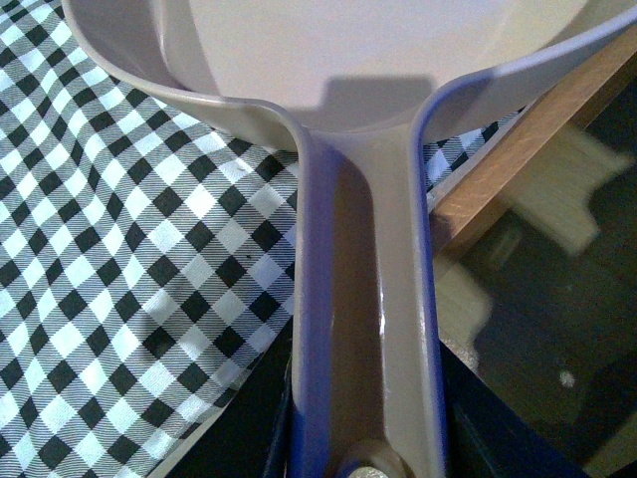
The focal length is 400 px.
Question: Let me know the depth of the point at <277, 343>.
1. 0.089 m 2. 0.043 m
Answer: 1. 0.089 m

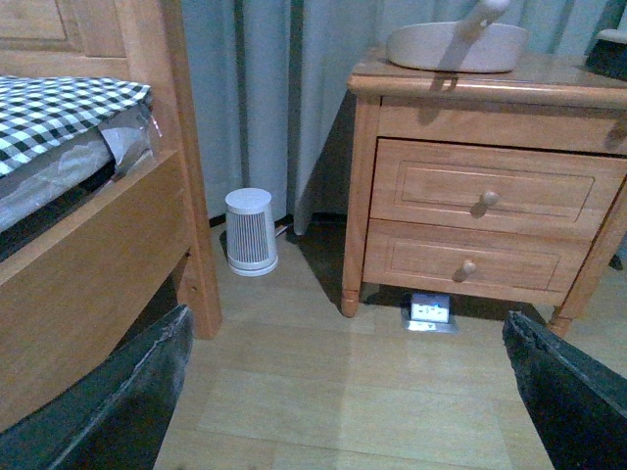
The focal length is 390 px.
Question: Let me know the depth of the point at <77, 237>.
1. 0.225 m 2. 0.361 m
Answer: 2. 0.361 m

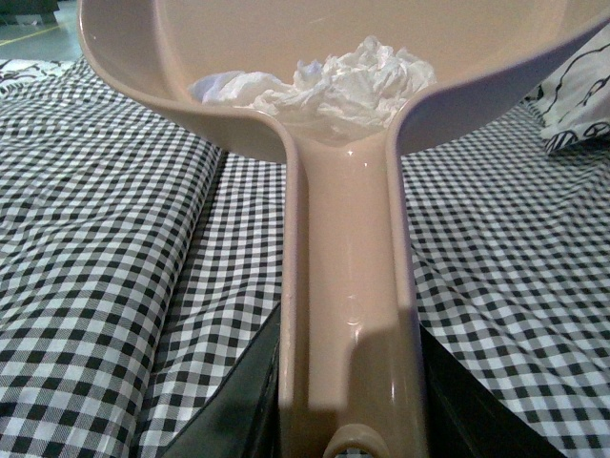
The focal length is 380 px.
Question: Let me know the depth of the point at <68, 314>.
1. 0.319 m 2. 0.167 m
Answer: 1. 0.319 m

